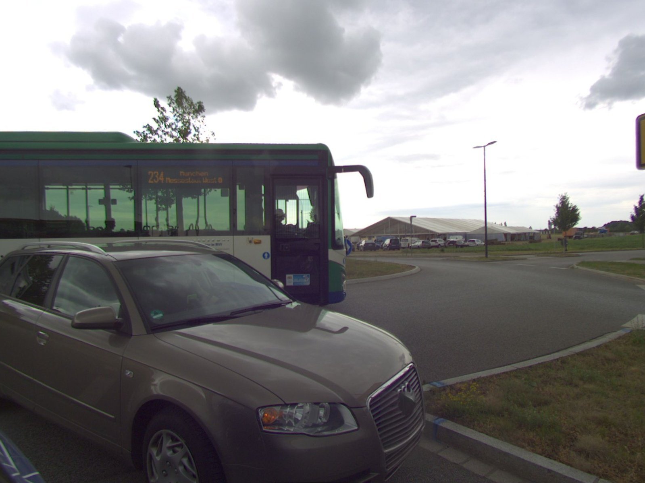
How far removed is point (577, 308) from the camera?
7.92 metres

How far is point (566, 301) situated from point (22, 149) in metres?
10.7

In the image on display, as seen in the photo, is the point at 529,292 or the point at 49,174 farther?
the point at 529,292

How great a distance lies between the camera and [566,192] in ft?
139

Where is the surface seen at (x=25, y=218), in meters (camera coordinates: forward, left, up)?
(7.70, 5.75, 0.43)

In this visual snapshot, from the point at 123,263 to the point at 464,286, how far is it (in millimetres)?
10550

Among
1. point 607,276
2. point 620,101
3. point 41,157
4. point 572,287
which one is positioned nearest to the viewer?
point 620,101

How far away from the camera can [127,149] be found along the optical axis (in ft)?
21.2

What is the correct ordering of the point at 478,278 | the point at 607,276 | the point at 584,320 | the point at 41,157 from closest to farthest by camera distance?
the point at 41,157 < the point at 584,320 < the point at 478,278 < the point at 607,276

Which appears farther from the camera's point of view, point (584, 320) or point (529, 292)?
point (529, 292)

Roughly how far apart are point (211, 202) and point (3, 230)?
129 inches

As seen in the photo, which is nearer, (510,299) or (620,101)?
(620,101)

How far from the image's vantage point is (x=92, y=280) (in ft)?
10.5

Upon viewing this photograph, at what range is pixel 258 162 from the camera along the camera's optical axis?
21.5ft

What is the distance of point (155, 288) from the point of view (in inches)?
166

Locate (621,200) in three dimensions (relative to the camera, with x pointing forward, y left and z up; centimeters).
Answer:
(338, -248, 33)

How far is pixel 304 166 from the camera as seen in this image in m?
6.62

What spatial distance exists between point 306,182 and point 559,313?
16.9 feet

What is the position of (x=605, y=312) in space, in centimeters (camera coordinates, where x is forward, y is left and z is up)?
(748, -520, -127)

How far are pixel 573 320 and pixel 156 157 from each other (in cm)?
741

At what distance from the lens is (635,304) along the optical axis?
27.4ft

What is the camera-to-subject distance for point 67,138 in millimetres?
6435

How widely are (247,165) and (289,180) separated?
0.74m
